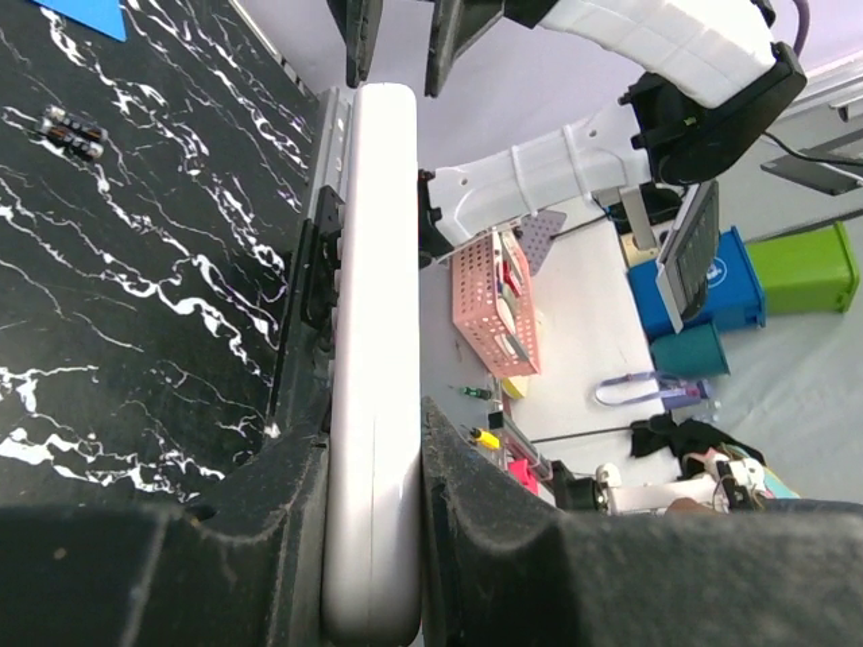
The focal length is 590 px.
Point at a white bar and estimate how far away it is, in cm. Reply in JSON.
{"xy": [372, 605], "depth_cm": 9.1}
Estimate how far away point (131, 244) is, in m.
0.42
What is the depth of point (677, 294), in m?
0.93
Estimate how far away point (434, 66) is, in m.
0.18
